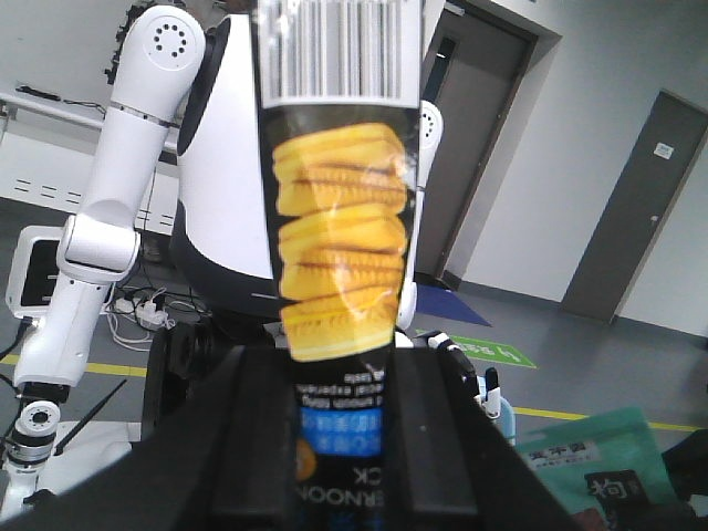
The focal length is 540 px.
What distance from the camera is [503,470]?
0.078 meters

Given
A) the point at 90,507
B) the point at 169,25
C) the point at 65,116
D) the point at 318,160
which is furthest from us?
the point at 65,116

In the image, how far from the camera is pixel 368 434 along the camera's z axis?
0.301 feet

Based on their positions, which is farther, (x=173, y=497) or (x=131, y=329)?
(x=131, y=329)

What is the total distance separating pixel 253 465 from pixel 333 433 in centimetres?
1.9

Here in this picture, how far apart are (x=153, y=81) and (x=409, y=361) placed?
0.710m

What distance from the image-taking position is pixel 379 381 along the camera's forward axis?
0.090 m

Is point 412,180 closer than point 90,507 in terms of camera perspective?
No

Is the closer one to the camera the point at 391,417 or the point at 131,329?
the point at 391,417

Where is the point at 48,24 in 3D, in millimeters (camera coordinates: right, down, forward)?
(-1521, -1123, 2870)

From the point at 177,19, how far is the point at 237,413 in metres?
0.718

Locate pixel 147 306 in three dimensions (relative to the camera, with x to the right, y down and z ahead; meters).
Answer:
(-0.757, 0.255, 2.152)

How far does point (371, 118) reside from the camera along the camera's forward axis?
84mm

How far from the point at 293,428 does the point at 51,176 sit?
94.59 inches

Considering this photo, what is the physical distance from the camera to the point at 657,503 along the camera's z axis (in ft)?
1.062

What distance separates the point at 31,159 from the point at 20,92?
10.80 inches

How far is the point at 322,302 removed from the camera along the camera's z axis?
0.285 feet

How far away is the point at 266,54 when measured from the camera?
8.2 centimetres

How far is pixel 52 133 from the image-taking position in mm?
2215

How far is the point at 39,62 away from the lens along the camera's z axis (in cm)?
292.0

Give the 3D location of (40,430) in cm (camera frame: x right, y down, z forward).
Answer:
(-41.9, 26.4, 77.1)

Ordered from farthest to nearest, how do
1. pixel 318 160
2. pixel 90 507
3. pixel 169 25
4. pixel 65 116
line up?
1. pixel 65 116
2. pixel 169 25
3. pixel 318 160
4. pixel 90 507

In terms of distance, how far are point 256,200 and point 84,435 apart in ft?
2.232
